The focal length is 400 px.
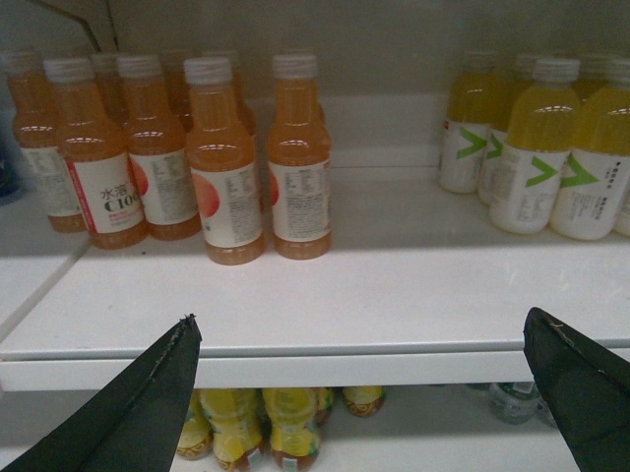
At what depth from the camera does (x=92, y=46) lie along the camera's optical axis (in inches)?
18.89

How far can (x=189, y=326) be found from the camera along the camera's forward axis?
0.307 feet

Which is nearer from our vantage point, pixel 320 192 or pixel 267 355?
pixel 267 355

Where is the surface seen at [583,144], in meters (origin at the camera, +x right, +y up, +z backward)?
(0.267, 0.108, -0.403)

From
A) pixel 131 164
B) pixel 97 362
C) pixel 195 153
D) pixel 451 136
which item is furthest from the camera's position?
pixel 451 136

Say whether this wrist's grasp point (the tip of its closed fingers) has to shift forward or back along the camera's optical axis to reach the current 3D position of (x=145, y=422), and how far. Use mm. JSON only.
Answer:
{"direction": "back", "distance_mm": 26}

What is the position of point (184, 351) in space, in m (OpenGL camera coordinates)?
(-0.031, -0.023, -0.089)

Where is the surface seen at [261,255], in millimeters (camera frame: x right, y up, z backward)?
(-68, -7, -433)

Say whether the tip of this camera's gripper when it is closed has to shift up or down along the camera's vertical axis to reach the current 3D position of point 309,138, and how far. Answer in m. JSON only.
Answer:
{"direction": "up", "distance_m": 0.126}

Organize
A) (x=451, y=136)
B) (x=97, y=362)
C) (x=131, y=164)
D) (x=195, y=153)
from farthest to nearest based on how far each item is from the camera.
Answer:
(x=451, y=136), (x=131, y=164), (x=195, y=153), (x=97, y=362)

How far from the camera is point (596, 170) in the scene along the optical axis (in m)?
0.401

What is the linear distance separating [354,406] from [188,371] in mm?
525

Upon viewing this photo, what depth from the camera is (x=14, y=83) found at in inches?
15.84

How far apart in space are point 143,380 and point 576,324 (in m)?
0.360

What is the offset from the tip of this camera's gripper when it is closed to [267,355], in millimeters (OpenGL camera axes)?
(-54, -64, -220)

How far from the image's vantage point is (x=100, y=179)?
15.87 inches

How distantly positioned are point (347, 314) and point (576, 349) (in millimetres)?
272

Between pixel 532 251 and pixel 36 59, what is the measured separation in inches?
21.93

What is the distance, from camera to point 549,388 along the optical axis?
3.59 inches

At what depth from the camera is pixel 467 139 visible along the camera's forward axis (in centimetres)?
51.0

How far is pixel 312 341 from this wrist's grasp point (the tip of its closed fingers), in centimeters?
22.7

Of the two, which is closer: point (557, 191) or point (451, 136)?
point (557, 191)

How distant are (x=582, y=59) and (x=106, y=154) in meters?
0.496

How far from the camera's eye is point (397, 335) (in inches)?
12.77

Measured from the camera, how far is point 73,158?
390mm

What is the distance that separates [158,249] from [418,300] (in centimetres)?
28.9
